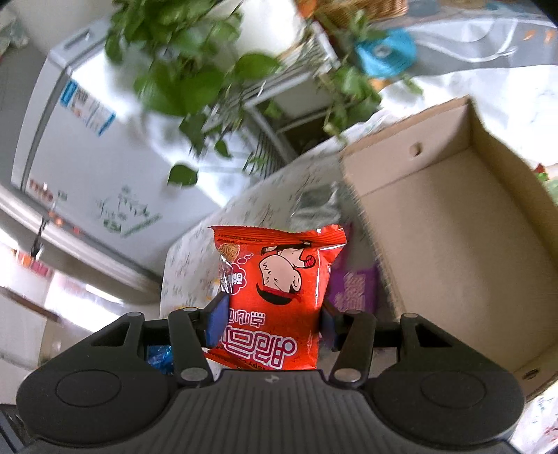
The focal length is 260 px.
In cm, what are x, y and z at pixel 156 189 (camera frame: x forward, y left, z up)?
(46.2, 22.2, 9.5)

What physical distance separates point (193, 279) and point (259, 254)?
352mm

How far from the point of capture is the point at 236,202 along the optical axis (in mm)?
494

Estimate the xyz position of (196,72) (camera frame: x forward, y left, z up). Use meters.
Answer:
(0.279, 0.097, 0.217)

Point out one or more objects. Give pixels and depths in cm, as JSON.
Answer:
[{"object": "red noodle-snack packet", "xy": [277, 279], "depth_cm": 12.2}, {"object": "open cardboard box", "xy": [452, 244], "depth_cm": 22.3}]

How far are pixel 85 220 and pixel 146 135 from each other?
16.38 inches

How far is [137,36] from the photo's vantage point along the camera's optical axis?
0.680 feet

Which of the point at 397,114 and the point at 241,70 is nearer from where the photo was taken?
the point at 241,70

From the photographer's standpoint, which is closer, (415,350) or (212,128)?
(415,350)

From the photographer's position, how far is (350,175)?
27.9cm

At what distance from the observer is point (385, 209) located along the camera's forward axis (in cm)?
28.6

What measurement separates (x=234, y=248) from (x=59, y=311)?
3.079 meters

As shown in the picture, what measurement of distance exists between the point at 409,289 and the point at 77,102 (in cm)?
51.4

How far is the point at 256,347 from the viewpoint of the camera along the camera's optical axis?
117mm

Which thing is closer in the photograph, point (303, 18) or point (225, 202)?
point (303, 18)

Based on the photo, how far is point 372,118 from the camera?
40.1 cm

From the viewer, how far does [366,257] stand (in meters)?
0.285

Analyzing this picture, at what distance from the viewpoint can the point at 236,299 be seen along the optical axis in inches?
4.93
